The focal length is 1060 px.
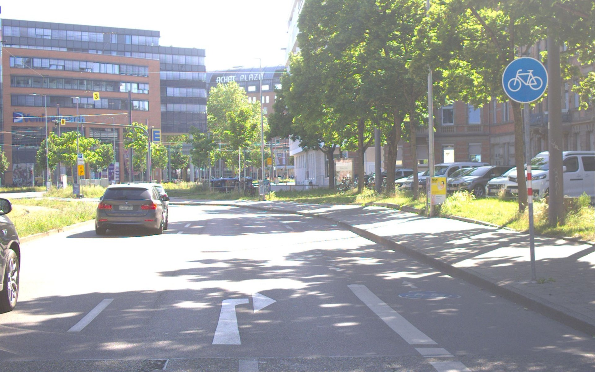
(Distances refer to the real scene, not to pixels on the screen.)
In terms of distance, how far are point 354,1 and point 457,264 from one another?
87.7ft

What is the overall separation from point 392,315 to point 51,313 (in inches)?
155

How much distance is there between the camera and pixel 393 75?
1561 inches

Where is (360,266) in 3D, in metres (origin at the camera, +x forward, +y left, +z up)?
(19.26, -1.18, -1.51)

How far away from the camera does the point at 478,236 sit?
2392 cm

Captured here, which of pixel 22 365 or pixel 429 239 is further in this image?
pixel 429 239

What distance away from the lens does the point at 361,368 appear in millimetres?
8606

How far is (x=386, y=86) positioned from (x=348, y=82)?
20.3 ft

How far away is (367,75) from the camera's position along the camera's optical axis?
139 ft

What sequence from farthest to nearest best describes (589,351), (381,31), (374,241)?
(381,31), (374,241), (589,351)

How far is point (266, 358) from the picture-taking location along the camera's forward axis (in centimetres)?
919

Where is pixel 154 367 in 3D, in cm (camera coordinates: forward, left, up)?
(858, 114, -148)

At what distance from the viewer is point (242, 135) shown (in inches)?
2854

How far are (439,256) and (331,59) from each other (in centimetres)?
2679

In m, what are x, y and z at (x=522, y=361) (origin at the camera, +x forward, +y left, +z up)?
(8.96, -1.92, -1.51)

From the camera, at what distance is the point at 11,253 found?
38.6 feet

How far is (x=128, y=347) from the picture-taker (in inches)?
381

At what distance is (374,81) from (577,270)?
25417mm

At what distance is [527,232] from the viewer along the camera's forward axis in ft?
78.5

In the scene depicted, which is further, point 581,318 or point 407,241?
point 407,241

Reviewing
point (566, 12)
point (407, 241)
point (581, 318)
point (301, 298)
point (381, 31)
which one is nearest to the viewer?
point (581, 318)

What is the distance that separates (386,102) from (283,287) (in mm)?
26117

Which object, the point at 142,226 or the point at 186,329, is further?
the point at 142,226
